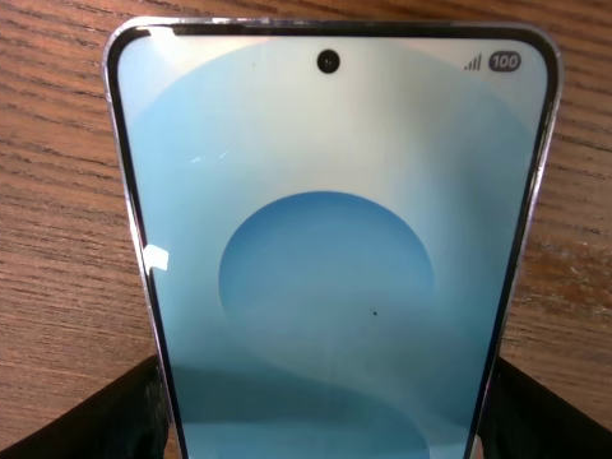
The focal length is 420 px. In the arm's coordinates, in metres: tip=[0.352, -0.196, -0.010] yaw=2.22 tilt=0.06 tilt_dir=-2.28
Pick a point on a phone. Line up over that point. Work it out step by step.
Phone: pixel (334, 142)
Going straight down, the gripper lands at: (324, 377)
Error right in the image ≈ 0.002 m
Error up in the image ≈ 0.055 m
Image right, in the arm's axes = (cos(yaw), sin(yaw)) = (cos(2.22), sin(2.22)) = (-0.605, 0.797)
Image up, in the arm's axes = (-sin(yaw), cos(yaw)) = (-0.797, -0.605)
Move = error right * image right + error up * image up = 0.002 * (-0.605, 0.797) + 0.055 * (-0.797, -0.605) = (-0.045, -0.032) m
New position = tip + move = (0.352, -0.196) + (-0.045, -0.032) = (0.307, -0.228) m
Distance to move = sqrt((-0.045)^2 + (-0.032)^2) = 0.055 m
Lined up already (within 0.02 m)? 0.055 >= 0.02, so no
